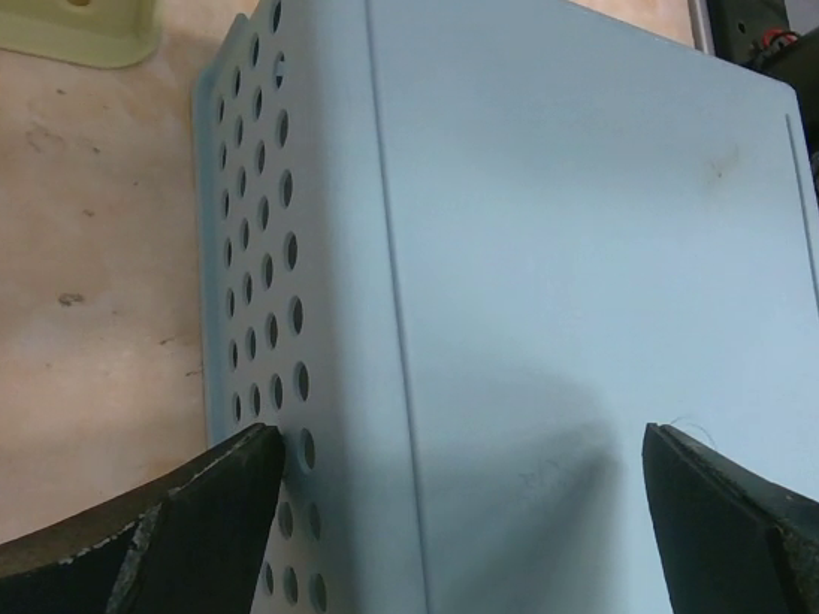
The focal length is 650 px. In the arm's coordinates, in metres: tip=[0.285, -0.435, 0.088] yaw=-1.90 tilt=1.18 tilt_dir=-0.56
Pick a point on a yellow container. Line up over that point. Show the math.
Yellow container: at (99, 33)
Where the gripper would land: (460, 442)
Error right in the picture ≈ -0.089 m
Error up in the picture ≈ 0.123 m
Picture right, in the arm's axes = (cos(yaw), sin(yaw)) = (cos(-1.90), sin(-1.90)) = (-0.323, -0.946)
Picture up, in the arm's axes = (-sin(yaw), cos(yaw)) = (0.946, -0.323)
Move = error right × picture right + error up × picture up = -0.089 × (-0.323, -0.946) + 0.123 × (0.946, -0.323) = (0.145, 0.044) m
New position = tip + move = (0.285, -0.435) + (0.145, 0.044) = (0.430, -0.391) m
Distance to move = √(0.145² + 0.044²) = 0.152 m
Lined up before the move (within 0.02 m)? 0.152 ≥ 0.02, so no
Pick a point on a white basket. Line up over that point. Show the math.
White basket: at (544, 284)
Where the gripper would land: (460, 442)
Error right in the picture ≈ 0.015 m
Error up in the picture ≈ 0.037 m
Picture right, in the arm's axes = (cos(yaw), sin(yaw)) = (cos(-1.90), sin(-1.90)) = (-0.323, -0.946)
Picture up, in the arm's axes = (-sin(yaw), cos(yaw)) = (0.946, -0.323)
Move = error right × picture right + error up × picture up = 0.015 × (-0.323, -0.946) + 0.037 × (0.946, -0.323) = (0.030, -0.026) m
New position = tip + move = (0.285, -0.435) + (0.030, -0.026) = (0.315, -0.461) m
Distance to move = √(0.030² + (-0.026)²) = 0.040 m
Lined up before the move (within 0.02 m)? 0.040 ≥ 0.02, so no
